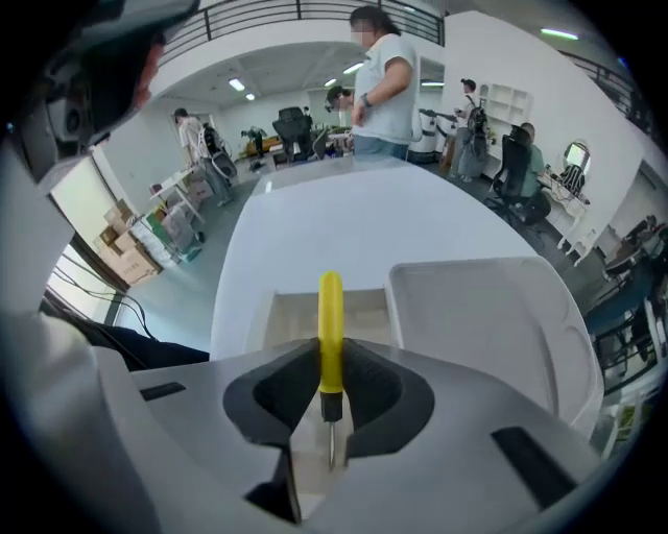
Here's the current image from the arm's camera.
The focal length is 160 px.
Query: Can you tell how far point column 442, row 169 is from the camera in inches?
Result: 78.8
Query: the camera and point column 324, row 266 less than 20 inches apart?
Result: yes
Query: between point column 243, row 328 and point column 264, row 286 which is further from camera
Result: point column 264, row 286
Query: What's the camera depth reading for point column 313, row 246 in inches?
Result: 11.9
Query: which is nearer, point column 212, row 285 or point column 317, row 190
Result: point column 317, row 190
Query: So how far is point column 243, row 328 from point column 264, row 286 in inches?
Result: 3.1
